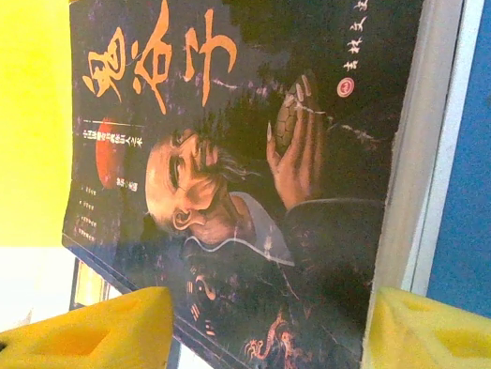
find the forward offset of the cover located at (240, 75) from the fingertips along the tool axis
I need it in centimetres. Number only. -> 4.9
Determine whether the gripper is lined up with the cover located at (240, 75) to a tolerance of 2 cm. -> Nope
